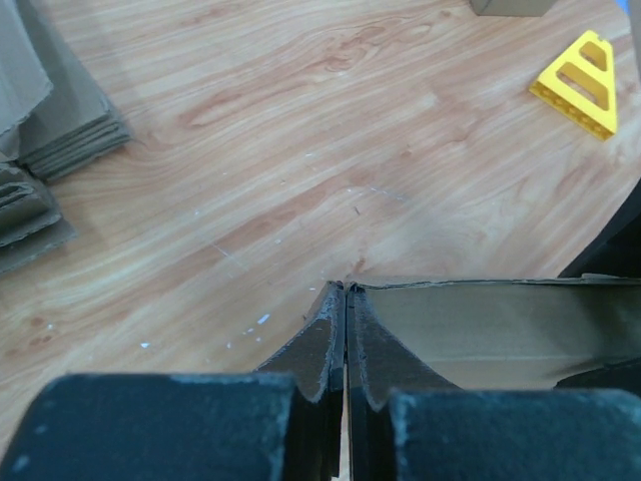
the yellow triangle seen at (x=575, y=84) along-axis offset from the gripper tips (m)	0.338
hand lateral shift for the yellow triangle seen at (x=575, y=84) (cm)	right 23.7
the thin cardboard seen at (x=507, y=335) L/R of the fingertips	right
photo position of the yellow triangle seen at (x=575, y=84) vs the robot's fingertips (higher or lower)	higher
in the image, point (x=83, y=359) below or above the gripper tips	below
